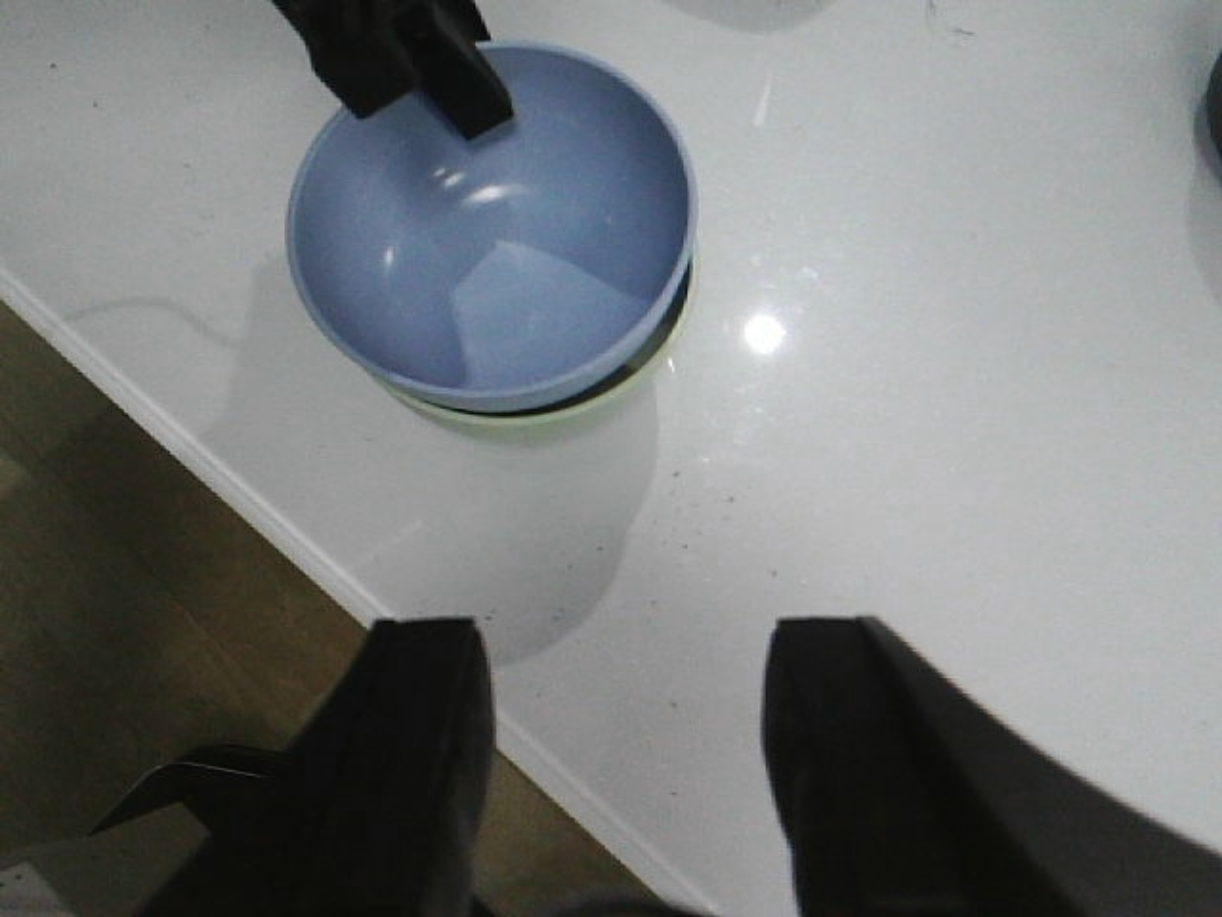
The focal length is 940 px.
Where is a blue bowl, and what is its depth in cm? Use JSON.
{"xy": [493, 272], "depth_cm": 38.9}
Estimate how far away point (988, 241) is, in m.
0.419
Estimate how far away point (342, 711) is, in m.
0.090
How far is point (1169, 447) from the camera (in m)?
0.376
